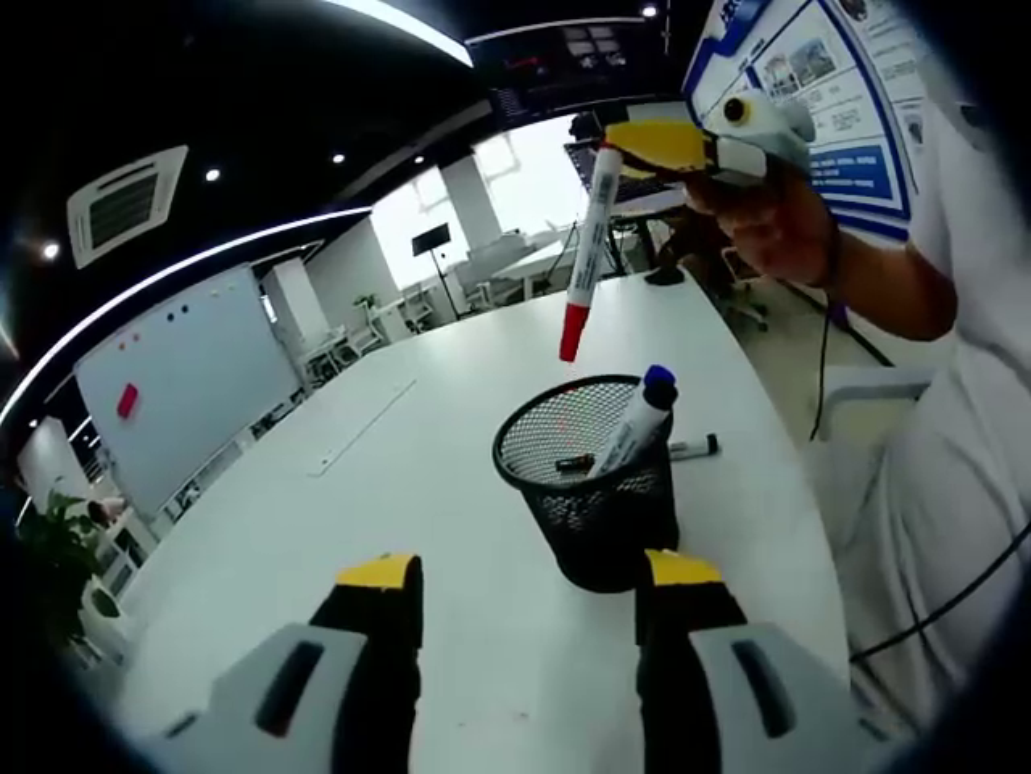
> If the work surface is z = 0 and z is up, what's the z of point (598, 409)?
about 81 millimeters
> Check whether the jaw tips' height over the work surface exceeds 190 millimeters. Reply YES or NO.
NO
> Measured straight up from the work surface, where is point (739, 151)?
about 208 millimeters
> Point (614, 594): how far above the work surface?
about 0 millimeters
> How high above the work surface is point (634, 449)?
about 95 millimeters
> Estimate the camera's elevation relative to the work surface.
about 187 millimeters
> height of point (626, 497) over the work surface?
about 76 millimeters
